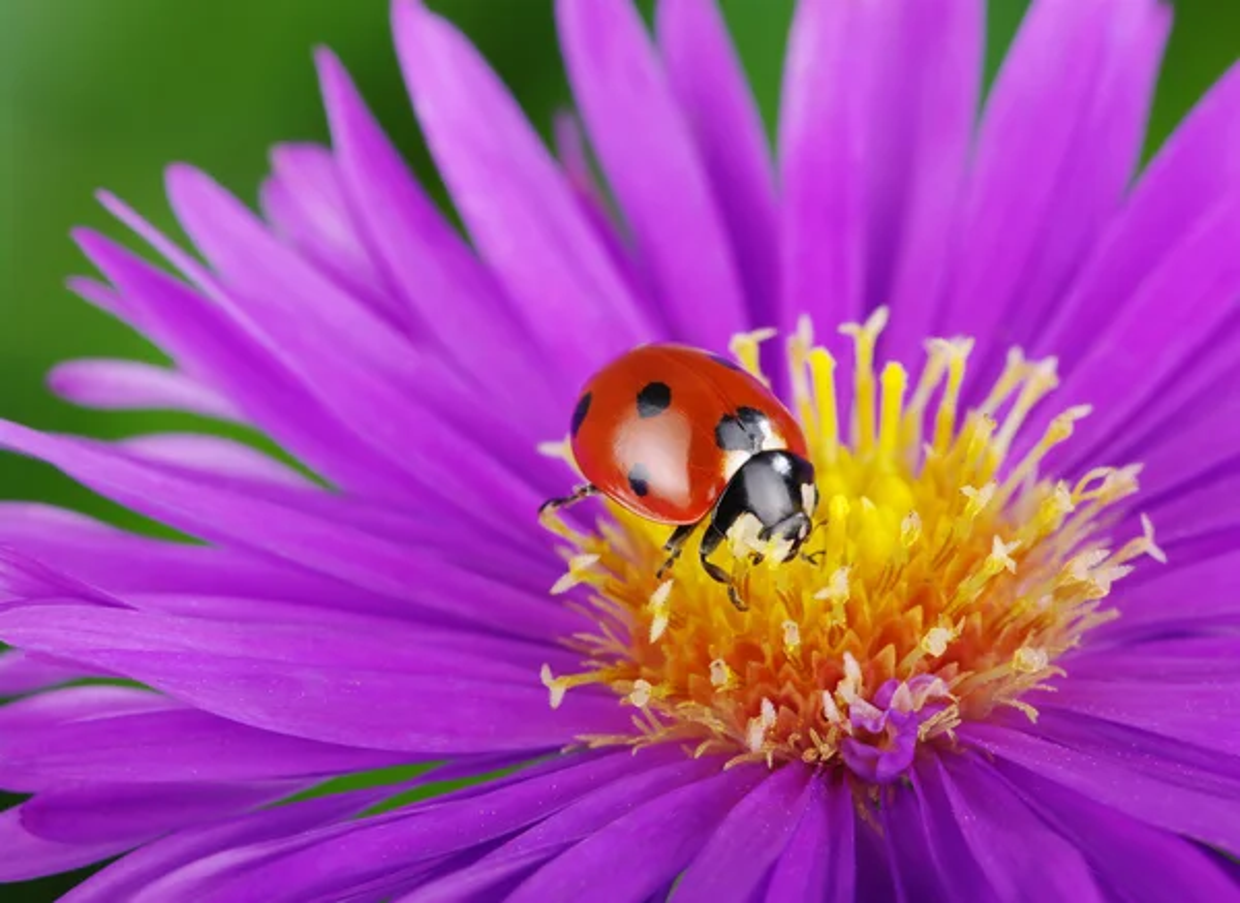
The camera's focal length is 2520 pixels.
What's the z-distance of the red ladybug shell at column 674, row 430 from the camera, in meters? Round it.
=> Close to 0.06 m.
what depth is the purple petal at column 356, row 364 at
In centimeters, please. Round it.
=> It's roughly 6 cm from the lens.
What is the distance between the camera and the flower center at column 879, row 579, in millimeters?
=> It's 59 mm away.
